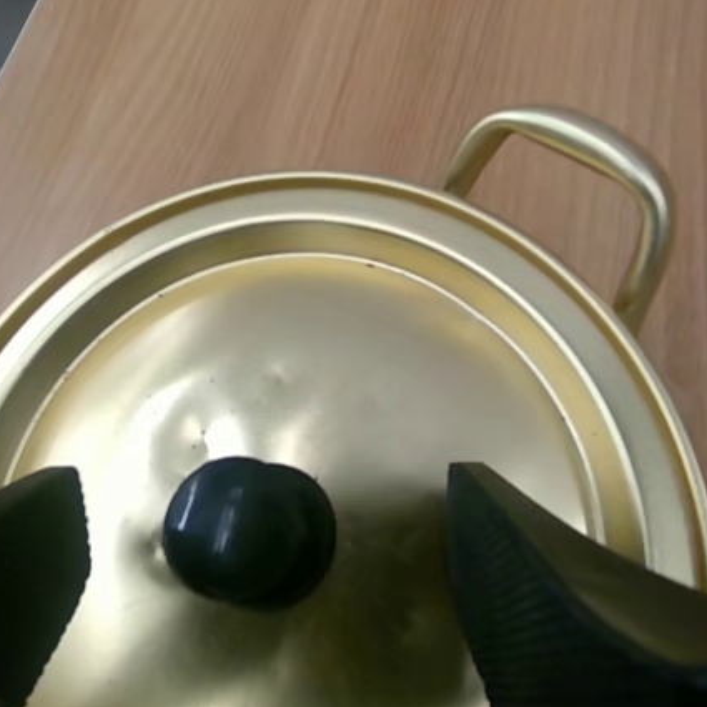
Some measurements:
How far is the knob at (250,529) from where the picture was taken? Somewhere near 10.6 cm.
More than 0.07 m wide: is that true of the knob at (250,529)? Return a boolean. false
